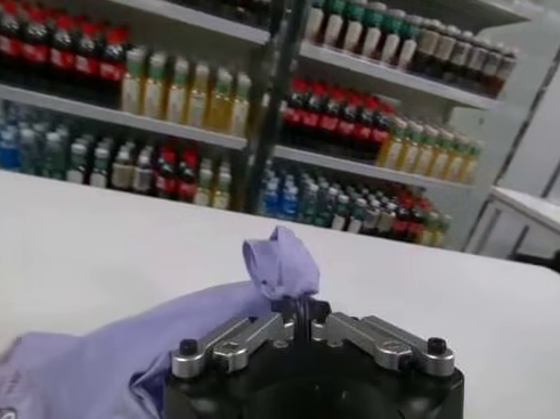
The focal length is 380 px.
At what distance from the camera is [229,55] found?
59.82 inches

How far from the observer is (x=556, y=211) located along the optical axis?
1337mm

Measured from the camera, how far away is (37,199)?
46.3cm

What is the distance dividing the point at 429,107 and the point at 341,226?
765 mm

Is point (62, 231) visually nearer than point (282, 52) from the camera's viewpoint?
Yes

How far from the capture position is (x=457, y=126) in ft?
5.991

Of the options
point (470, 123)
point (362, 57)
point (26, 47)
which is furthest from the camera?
point (470, 123)

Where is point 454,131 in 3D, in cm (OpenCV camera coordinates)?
(76.1, -34.0, 164.4)

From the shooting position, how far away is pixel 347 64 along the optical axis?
4.343ft

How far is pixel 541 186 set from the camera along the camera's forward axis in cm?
243.6

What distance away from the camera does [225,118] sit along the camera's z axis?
133.5 cm

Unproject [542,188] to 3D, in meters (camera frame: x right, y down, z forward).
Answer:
(1.711, -0.137, 2.446)

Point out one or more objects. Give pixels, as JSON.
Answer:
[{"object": "shirt", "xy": [283, 264]}]

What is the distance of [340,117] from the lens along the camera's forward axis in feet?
4.643

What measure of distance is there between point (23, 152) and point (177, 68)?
578 millimetres

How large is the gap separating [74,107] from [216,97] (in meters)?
0.453

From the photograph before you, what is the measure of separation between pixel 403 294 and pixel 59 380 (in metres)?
0.408

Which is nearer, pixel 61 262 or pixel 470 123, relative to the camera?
pixel 61 262
